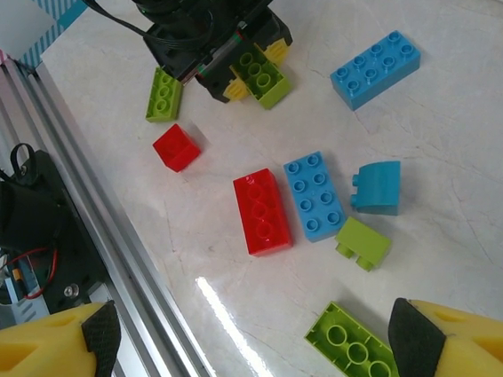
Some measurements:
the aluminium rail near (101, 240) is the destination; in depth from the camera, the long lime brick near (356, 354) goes farther
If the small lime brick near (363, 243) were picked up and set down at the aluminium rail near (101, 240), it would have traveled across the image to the left.
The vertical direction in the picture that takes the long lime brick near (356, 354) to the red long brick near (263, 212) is up.
